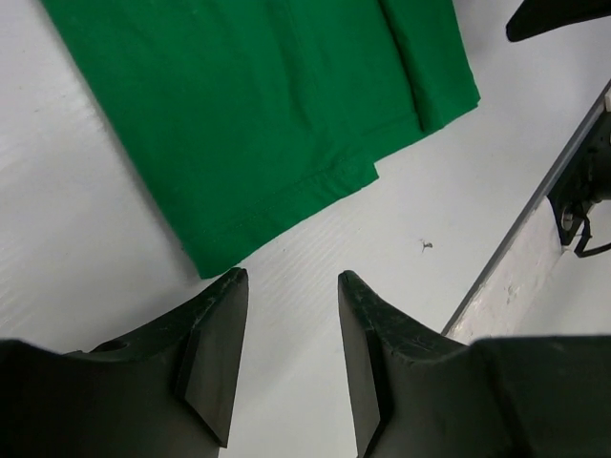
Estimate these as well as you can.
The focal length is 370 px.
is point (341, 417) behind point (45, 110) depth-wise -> yes
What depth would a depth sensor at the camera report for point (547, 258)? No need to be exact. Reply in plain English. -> Seen from the camera, point (547, 258) lies at a depth of 408 mm.
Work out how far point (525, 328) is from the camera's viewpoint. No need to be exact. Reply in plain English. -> Point (525, 328) has a depth from the camera of 398 mm.
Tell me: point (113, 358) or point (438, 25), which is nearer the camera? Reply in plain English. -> Weighing point (113, 358) against point (438, 25) for camera distance, the nearer is point (113, 358).
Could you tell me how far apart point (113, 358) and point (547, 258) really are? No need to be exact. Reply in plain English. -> A straight line from point (113, 358) to point (547, 258) would be 455 mm long.
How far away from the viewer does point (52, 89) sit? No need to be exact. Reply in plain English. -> Along the camera's viewing axis, point (52, 89) is 137 mm out.
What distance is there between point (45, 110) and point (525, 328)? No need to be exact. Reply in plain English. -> Point (45, 110) and point (525, 328) are 446 mm apart.
